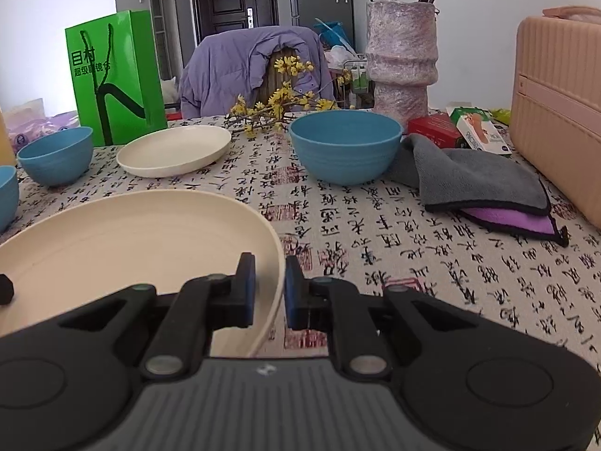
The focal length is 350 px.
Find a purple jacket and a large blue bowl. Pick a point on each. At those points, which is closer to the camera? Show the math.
Purple jacket: at (226, 66), depth ≈ 125.0 cm
Large blue bowl: at (330, 152), depth ≈ 38.7 cm
Depths: 38.7 < 125.0
Closer to the camera: large blue bowl
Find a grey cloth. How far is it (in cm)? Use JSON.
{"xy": [452, 179], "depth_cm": 34.1}
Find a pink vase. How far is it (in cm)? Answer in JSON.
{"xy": [402, 41], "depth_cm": 51.7}
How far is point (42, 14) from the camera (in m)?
2.432
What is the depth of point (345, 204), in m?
0.399
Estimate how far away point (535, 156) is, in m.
0.408
